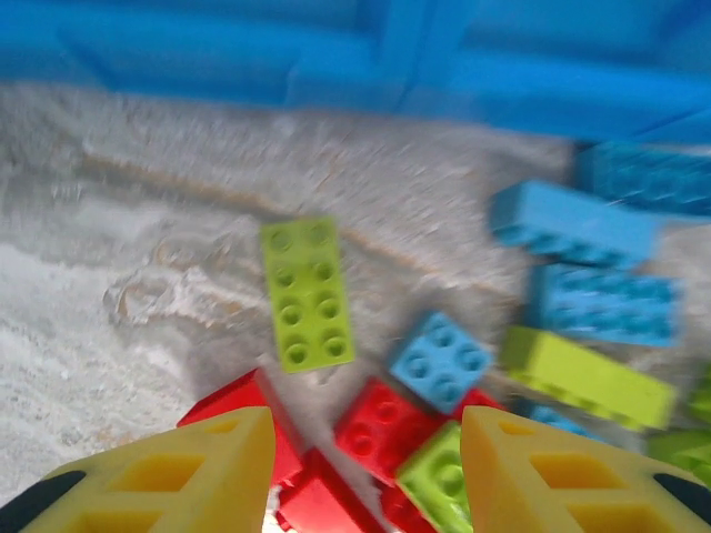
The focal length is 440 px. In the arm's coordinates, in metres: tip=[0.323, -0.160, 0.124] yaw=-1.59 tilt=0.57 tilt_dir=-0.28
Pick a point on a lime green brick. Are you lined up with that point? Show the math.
Lime green brick: pixel (430, 478)
Spot straight below the gripper: (329, 369)
Error right in the image ≈ 0.035 m
Error up in the image ≈ -0.036 m
Image right, in the arm's axes = (cos(yaw), sin(yaw)) = (cos(-1.59), sin(-1.59)) = (-0.019, -1.000)
Image up, in the arm's axes = (-sin(yaw), cos(yaw)) = (1.000, -0.019)
Move = error right * image right + error up * image up = 0.035 * (-0.019, -1.000) + (-0.036) * (1.000, -0.019) = (-0.037, -0.034) m
Goal = tip + move = (0.323, -0.160) + (-0.037, -0.034) = (0.286, -0.194) m
Distance to move = sqrt((-0.037)^2 + (-0.034)^2) = 0.050 m
Lined up (within 0.02 m)? 0.050 >= 0.02, so no
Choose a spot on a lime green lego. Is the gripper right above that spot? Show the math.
Lime green lego: pixel (302, 255)
Spot straight below the gripper: (329, 369)
Error right in the image ≈ -0.013 m
Error up in the image ≈ 0.050 m
Image right, in the arm's axes = (cos(yaw), sin(yaw)) = (cos(-1.59), sin(-1.59)) = (-0.019, -1.000)
Image up, in the arm's axes = (-sin(yaw), cos(yaw)) = (1.000, -0.019)
Move = error right * image right + error up * image up = -0.013 * (-0.019, -1.000) + 0.050 * (1.000, -0.019) = (0.050, 0.012) m
Goal = tip + move = (0.323, -0.160) + (0.050, 0.012) = (0.373, -0.148) m
Distance to move = sqrt(0.050^2 + 0.012^2) = 0.051 m
Lined up (within 0.02 m)? 0.051 >= 0.02, so no
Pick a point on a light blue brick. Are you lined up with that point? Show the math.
Light blue brick: pixel (440, 361)
Spot straight below the gripper: (329, 369)
Error right in the image ≈ 0.044 m
Error up in the image ≈ 0.005 m
Image right, in the arm's axes = (cos(yaw), sin(yaw)) = (cos(-1.59), sin(-1.59)) = (-0.019, -1.000)
Image up, in the arm's axes = (-sin(yaw), cos(yaw)) = (1.000, -0.019)
Move = error right * image right + error up * image up = 0.044 * (-0.019, -1.000) + 0.005 * (1.000, -0.019) = (0.004, -0.044) m
Goal = tip + move = (0.323, -0.160) + (0.004, -0.044) = (0.327, -0.204) m
Distance to move = sqrt(0.004^2 + (-0.044)^2) = 0.044 m
Lined up (within 0.02 m)? 0.044 >= 0.02, so no
